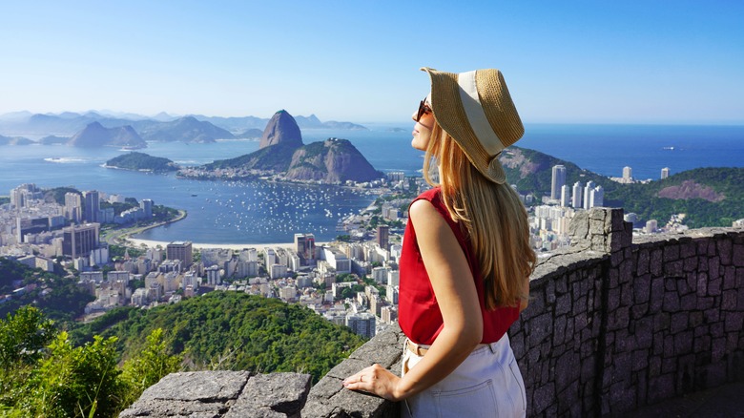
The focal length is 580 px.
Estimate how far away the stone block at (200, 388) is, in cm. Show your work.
Edges: (146, 389), (242, 388)
Physical span: about 23.0 cm
Span in the image = sqrt((242 - 146)^2 + (389 - 388)^2) = 96 px
Distance = focal length * physical span / span in the image = 580 * 23.0 / 96 = 139.0 cm
